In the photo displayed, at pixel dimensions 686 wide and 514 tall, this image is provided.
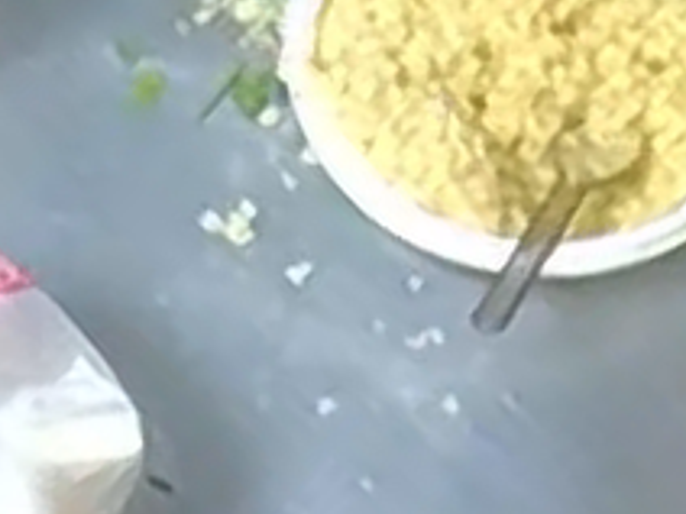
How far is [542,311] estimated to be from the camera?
70.9cm

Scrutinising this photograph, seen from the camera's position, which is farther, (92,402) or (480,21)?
(480,21)

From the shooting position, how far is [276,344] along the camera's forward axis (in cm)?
69.8

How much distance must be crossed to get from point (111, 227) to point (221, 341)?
0.06 metres

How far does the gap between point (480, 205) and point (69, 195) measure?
0.530 feet

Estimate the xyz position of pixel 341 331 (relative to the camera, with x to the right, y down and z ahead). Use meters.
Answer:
(-0.001, 0.026, 0.698)

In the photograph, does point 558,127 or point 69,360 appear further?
point 558,127

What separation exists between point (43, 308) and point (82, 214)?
13.7 cm

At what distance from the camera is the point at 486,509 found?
678 millimetres

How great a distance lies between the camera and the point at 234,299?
70.8 centimetres

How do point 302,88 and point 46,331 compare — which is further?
point 302,88

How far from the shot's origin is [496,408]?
0.69m

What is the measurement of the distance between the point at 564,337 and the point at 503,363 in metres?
0.03

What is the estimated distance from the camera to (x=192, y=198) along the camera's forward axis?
723 millimetres

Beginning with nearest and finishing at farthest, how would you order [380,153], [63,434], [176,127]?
[63,434] → [380,153] → [176,127]

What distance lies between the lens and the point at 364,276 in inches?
27.72

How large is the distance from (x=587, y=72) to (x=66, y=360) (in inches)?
9.45

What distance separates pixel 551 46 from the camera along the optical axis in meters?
0.71

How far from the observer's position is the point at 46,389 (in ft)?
1.87

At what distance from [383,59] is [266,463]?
14.5 centimetres

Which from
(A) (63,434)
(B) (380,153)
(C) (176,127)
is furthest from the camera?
(C) (176,127)

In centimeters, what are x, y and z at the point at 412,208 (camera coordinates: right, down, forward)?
(2.3, -1.6, 66.2)

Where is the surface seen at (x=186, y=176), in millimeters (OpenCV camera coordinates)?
(-58, -30, 726)
